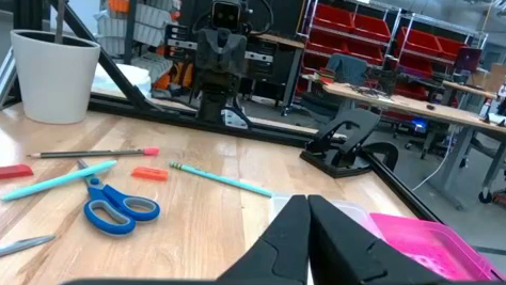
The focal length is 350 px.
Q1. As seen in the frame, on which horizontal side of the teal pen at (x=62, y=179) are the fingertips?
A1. Right.

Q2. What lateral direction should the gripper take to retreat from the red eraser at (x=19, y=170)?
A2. Right.

